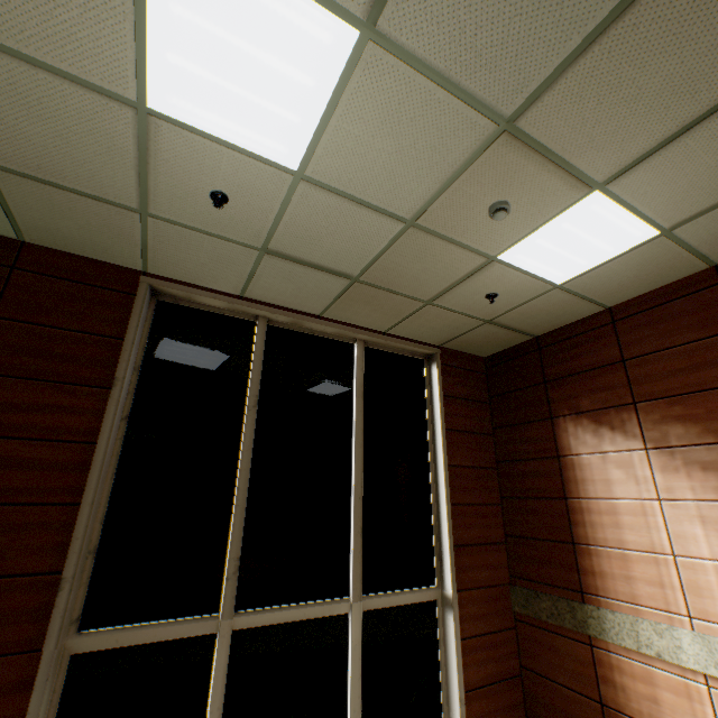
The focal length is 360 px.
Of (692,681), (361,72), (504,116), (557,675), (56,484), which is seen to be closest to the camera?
(361,72)

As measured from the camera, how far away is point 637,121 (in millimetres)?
2217

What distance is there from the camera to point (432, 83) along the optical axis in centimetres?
203

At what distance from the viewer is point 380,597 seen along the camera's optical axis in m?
4.15

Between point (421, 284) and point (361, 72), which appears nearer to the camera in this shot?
point (361, 72)

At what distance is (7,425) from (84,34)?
9.44 feet

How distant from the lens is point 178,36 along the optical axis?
1834 millimetres

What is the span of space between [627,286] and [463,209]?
7.82 ft

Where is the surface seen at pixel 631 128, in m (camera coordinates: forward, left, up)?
(2.26, -1.71, 1.45)

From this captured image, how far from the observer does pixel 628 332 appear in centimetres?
416

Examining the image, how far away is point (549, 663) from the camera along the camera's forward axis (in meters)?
4.28

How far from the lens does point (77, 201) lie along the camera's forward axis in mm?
2891

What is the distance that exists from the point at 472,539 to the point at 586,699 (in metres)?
1.83

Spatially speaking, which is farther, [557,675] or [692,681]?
[557,675]

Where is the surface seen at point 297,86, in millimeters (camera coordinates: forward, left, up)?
(2053, 350, 1556)

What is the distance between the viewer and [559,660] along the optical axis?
13.7 feet

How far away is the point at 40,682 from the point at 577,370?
5.91 m

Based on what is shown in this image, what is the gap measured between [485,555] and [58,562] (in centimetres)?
466

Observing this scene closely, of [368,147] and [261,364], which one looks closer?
[368,147]

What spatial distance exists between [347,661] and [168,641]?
5.97 feet

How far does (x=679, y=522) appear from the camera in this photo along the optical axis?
347 cm

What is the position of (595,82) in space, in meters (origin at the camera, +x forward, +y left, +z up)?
(2.01, -1.32, 1.55)

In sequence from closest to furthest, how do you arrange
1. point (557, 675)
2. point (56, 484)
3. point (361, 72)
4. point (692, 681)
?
1. point (361, 72)
2. point (56, 484)
3. point (692, 681)
4. point (557, 675)
